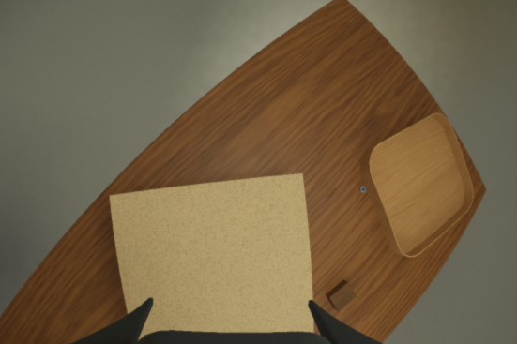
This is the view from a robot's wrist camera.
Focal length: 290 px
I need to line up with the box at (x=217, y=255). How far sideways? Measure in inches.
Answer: 0.6 inches to the left, approximately.
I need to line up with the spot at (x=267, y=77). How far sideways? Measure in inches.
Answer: 2.4 inches to the right, approximately.
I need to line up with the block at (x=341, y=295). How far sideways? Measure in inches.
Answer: 7.1 inches to the right, approximately.
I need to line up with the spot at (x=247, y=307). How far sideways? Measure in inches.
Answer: 0.9 inches to the right, approximately.
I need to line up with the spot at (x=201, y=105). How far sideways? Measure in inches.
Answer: 1.6 inches to the left, approximately.
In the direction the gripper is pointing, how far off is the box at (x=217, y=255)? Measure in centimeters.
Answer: Around 18.9 centimeters forward.
